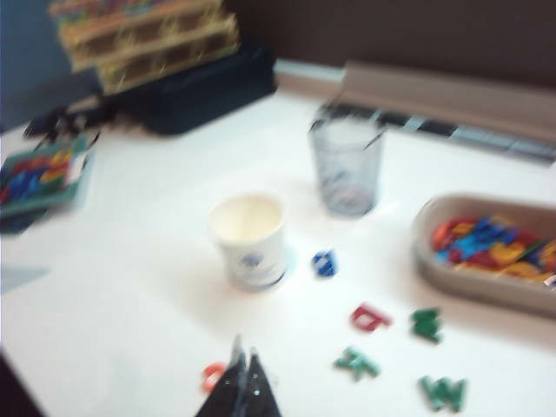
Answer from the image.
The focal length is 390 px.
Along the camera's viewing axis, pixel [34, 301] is 0.43 metres out.
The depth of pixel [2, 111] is 0.88 metres.
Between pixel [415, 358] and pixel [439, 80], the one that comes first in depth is pixel [415, 358].
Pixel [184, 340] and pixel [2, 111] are 0.81 metres apart.
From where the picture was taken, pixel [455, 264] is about 0.37 metres away.
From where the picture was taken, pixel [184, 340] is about 0.36 metres away.
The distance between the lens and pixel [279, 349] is 0.34 metres.
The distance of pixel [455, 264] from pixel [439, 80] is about 0.37 metres.
